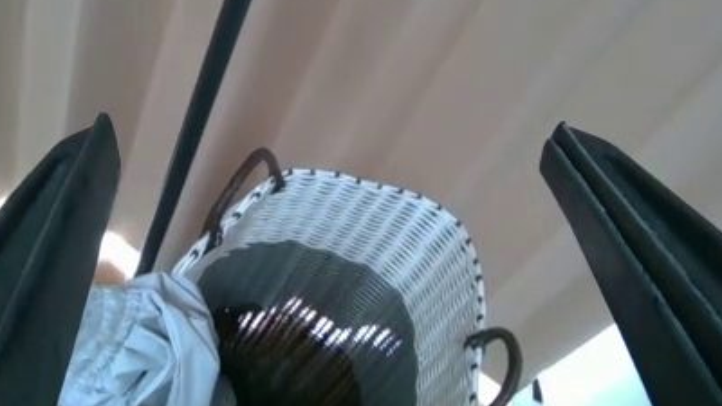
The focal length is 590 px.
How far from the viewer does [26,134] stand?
81.4cm

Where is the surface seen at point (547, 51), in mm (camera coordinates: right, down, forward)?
(242, -198, 785)

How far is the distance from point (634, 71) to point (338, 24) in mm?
404

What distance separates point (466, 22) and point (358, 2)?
14.1cm

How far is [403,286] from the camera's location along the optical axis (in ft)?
2.915

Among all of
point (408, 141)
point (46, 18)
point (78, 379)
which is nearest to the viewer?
point (78, 379)

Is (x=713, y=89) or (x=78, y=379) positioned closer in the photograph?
(x=78, y=379)

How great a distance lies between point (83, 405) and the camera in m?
0.461

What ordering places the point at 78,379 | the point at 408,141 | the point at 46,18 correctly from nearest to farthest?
the point at 78,379, the point at 46,18, the point at 408,141

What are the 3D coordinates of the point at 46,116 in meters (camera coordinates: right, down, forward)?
(-0.456, -0.125, 0.803)

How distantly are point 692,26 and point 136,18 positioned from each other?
2.296 ft

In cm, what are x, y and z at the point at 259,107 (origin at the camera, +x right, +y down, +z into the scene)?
(-14.3, -13.4, 81.2)

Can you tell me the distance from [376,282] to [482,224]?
0.748ft

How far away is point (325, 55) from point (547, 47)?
0.287m

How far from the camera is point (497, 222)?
3.332ft

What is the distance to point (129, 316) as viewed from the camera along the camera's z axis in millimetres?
443

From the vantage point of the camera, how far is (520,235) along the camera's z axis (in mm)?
1038

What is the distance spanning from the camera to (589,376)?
1134 millimetres

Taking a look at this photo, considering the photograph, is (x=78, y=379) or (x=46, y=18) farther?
(x=46, y=18)

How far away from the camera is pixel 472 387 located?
617mm

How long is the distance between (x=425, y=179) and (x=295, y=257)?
9.29 inches

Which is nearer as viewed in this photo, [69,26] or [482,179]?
[69,26]

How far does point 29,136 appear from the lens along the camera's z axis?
817 millimetres
